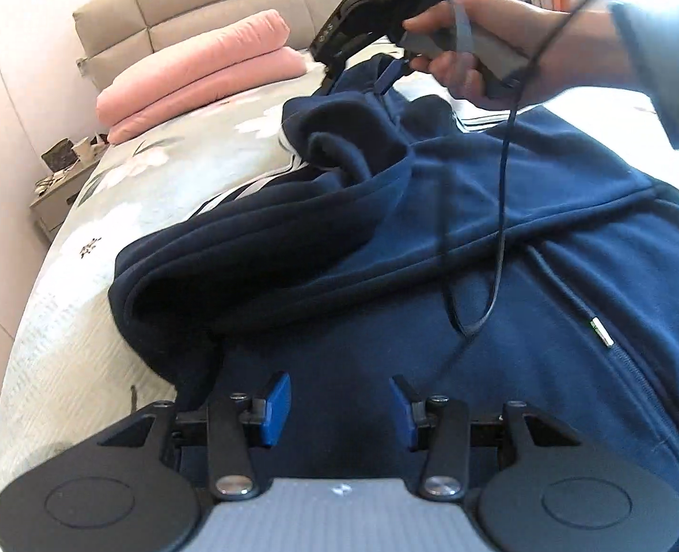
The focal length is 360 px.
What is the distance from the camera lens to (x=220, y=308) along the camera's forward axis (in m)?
0.22

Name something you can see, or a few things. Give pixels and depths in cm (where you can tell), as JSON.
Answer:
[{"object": "hoodie", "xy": [438, 254], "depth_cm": 22.6}, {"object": "cable", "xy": [501, 207]}]

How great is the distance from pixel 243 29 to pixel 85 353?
0.91m

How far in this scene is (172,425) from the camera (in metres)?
0.08

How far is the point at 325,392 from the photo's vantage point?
0.18 metres

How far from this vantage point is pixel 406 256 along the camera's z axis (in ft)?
0.75

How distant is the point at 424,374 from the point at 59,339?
32.6 centimetres

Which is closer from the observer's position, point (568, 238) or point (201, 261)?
point (201, 261)

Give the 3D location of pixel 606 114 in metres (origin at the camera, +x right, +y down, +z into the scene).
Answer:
(0.452, -0.283, 0.431)

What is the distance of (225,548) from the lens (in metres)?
0.04

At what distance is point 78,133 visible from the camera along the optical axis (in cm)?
127.4

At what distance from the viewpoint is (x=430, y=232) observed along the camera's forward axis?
257 millimetres

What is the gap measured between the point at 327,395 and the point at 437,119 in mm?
339

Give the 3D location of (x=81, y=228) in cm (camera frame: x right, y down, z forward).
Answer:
(-39.2, -7.9, 43.6)

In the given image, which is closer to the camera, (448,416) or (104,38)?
(448,416)

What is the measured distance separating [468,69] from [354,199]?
13.1 centimetres

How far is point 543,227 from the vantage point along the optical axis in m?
0.23

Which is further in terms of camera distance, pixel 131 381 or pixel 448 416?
pixel 131 381
